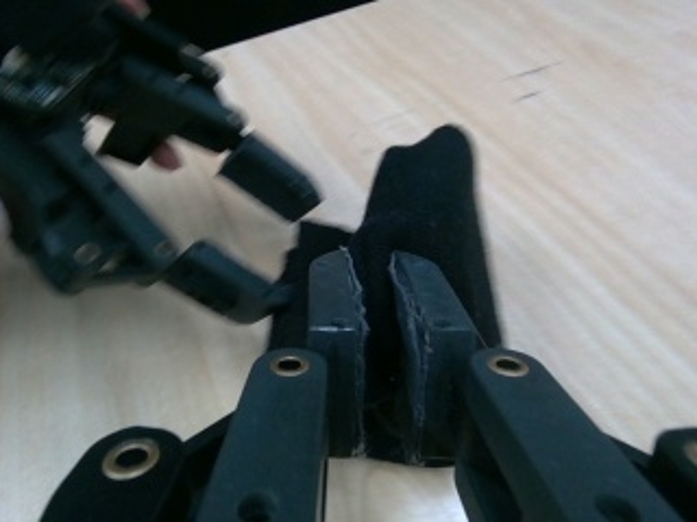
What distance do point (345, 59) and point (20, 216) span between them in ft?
0.802

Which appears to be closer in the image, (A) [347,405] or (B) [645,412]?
(A) [347,405]

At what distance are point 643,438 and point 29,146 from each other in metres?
0.201

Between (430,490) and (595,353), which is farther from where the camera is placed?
(595,353)

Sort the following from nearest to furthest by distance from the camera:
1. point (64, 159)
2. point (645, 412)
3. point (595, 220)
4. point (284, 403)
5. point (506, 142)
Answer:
point (284, 403)
point (64, 159)
point (645, 412)
point (595, 220)
point (506, 142)

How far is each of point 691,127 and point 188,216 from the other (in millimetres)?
254

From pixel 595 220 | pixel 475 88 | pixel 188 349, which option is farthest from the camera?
pixel 475 88

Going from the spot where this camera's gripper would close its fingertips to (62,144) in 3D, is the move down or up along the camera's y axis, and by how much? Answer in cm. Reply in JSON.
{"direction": "up", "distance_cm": 3.9}

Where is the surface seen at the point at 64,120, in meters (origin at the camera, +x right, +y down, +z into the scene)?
(-0.085, -0.042, 0.138)

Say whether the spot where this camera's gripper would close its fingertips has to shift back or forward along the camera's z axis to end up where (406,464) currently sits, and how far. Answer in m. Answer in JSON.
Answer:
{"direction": "forward", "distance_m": 0.034}

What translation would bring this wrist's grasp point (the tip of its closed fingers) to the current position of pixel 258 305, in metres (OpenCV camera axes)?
(-0.034, 0.008, 0.042)

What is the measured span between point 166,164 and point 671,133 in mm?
242

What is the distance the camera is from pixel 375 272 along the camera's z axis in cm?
10.1

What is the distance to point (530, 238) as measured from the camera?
204 mm

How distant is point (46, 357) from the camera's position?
185 mm

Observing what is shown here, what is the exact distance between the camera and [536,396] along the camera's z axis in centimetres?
6.5

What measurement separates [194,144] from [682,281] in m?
0.196

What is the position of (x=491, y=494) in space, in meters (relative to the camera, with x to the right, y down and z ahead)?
(0.020, 0.033, 0.067)

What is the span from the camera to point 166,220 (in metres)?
0.230

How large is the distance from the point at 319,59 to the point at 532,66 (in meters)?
0.136

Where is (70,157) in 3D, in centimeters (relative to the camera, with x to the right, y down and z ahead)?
(-7.9, -2.9, 13.0)

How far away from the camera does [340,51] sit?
1.067 ft

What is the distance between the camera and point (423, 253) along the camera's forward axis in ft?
0.340

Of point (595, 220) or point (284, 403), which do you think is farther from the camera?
point (595, 220)

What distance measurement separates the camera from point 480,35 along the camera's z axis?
1.052 ft

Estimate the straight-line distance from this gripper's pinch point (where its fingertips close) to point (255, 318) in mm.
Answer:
60

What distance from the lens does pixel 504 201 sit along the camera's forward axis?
0.220 m
